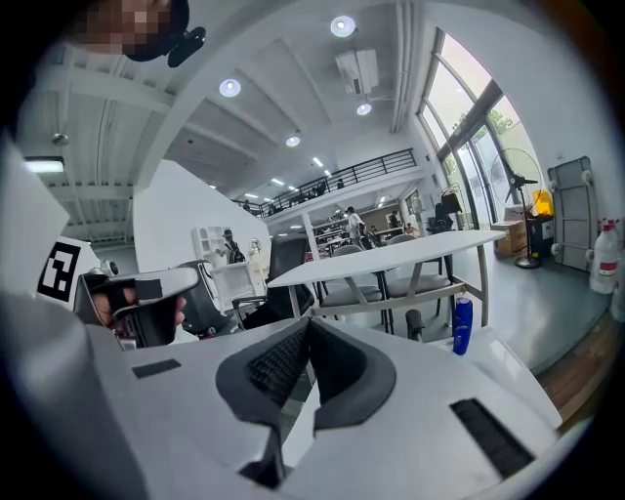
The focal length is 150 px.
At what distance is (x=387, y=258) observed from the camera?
64.1cm

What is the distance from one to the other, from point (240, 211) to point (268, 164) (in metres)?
2.705

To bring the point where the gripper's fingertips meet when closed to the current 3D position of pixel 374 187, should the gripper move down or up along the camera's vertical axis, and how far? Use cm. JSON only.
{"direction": "up", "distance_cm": 213.6}

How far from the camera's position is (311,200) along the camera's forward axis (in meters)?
5.699

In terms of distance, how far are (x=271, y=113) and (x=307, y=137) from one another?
163.1 cm

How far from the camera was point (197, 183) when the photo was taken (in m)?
2.985

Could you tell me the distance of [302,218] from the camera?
6080 mm

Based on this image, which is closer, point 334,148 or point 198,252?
point 198,252

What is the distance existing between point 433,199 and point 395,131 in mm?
2880

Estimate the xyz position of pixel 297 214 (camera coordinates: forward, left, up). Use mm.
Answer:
(5982, 625, 1344)

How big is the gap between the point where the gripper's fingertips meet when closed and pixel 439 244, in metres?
0.765

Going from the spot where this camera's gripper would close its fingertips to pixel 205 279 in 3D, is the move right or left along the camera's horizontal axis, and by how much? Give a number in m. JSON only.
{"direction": "left", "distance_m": 1.485}

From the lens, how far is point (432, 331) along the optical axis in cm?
84.7

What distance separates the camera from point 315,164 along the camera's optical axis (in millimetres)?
5370

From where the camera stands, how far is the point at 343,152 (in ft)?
16.337

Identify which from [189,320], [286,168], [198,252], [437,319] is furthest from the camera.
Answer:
[286,168]

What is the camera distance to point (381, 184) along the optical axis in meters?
4.683

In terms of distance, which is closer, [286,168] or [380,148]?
[380,148]

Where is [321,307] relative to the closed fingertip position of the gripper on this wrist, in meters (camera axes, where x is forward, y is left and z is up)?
(0.874, -0.072, -0.367)

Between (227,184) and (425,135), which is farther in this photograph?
(227,184)

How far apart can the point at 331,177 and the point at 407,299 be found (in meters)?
5.611

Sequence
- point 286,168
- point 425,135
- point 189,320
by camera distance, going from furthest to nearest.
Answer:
1. point 286,168
2. point 425,135
3. point 189,320

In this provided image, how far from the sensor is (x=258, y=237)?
4577 mm

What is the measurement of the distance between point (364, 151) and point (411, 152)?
1.742 m

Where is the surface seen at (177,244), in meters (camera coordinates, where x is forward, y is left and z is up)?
(2.253, 2.609, 0.042)

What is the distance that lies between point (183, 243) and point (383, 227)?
6.312 metres

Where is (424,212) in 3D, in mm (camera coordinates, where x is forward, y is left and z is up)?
(4231, -3794, 1169)
